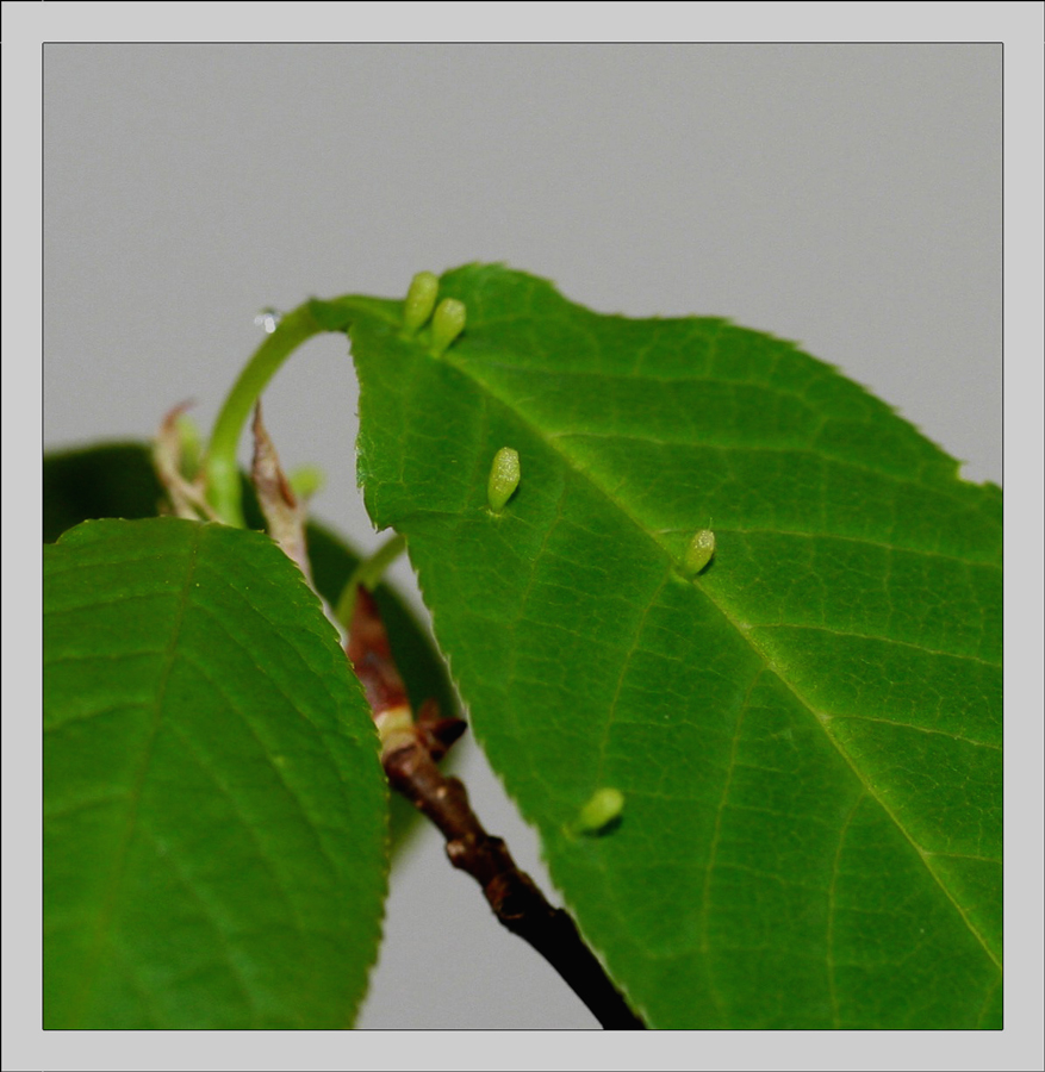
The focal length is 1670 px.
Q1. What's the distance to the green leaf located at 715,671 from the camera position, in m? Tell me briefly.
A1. Approximately 0.090 m.

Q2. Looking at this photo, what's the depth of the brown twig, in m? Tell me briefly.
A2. About 0.096 m from the camera.

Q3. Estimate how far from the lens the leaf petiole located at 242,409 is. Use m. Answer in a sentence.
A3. The depth is 0.107 m.

